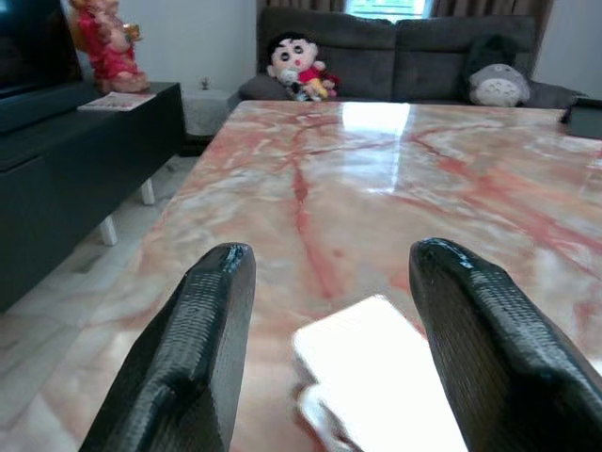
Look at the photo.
Given the spot at pixel [310, 361] and the spot at pixel [498, 221], return the one closer to the camera.
The spot at pixel [310, 361]
Taking depth into account, what's the distance between the spot at pixel [498, 221] and the spot at pixel [356, 259]? (Unit: inches)
6.6 inches
From where this photo was taken, how far away is the spot at pixel [356, 259]? (Unit: inches)
12.7 inches
What is the depth value of the spot at pixel [442, 140]? (Unit: inches)
24.1 inches
At what distance from the camera does the spot at pixel [189, 317] appear? (Unit: inches)
2.5 inches
How far is the spot at pixel [189, 317] from the spot at pixel [222, 293]? (Unit: inches)
0.3 inches
If you stretched a string from the spot at pixel [310, 361] straight to the spot at pixel [442, 140], how long would it be? (Unit: inches)
20.1 inches
